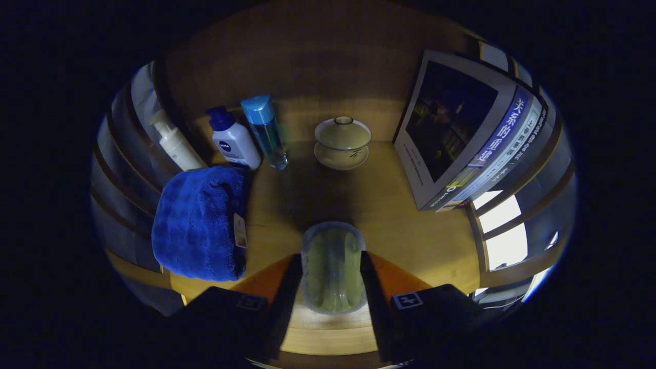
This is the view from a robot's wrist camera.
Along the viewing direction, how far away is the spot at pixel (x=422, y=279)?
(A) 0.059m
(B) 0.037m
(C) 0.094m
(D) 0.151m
(D) 0.151m
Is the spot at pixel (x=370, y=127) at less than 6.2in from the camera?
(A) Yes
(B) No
(B) No
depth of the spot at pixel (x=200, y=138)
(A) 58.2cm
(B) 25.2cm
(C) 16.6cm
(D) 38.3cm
(B) 25.2cm
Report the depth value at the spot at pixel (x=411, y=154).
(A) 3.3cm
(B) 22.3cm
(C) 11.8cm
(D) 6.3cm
(B) 22.3cm
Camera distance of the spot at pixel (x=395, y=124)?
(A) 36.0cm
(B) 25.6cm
(B) 25.6cm
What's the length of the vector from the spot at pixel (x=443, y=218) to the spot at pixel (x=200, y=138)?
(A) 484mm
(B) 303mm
(A) 484mm
